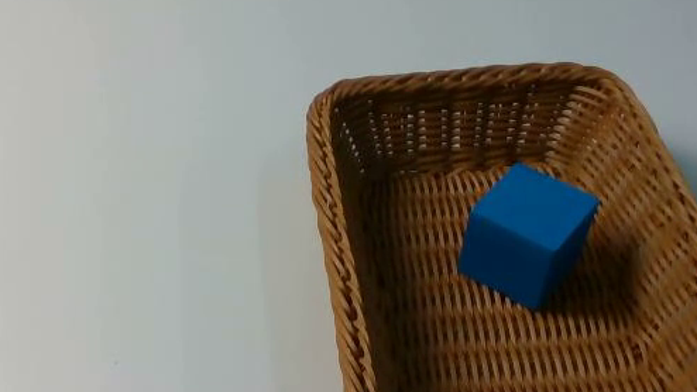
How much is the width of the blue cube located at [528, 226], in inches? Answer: 2.6
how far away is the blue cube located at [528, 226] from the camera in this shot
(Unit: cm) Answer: 46.2
